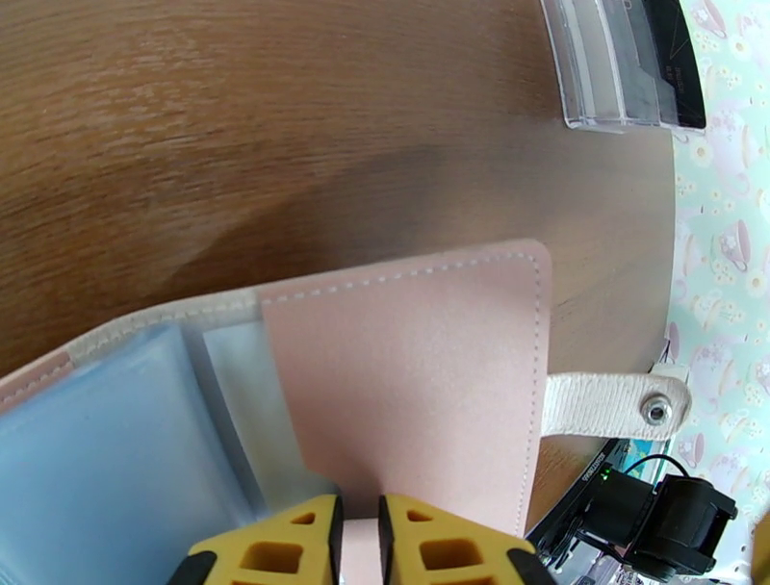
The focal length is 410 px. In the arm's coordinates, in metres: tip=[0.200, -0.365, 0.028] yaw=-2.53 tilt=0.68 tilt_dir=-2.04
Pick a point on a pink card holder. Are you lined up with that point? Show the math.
Pink card holder: at (391, 376)
Going straight down, the gripper lands at: (376, 502)
Gap right in the picture ~ -0.002 m
Gap up in the picture ~ 0.037 m
Picture right, in the arm's axes = (cos(yaw), sin(yaw)) = (cos(-2.53), sin(-2.53)) = (-0.819, -0.574)
Picture up, in the arm's axes = (-sin(yaw), cos(yaw)) = (0.574, -0.819)
Move = gap right * picture right + gap up * picture up = -0.002 * (-0.819, -0.574) + 0.037 * (0.574, -0.819) = (0.023, -0.029) m
Goal = tip + move = (0.200, -0.365) + (0.023, -0.029) = (0.223, -0.394) m
Distance to move = sqrt(0.023**2 + (-0.029)**2) = 0.037 m
Lined up (within 0.02 m)? 0.037 >= 0.02, so no
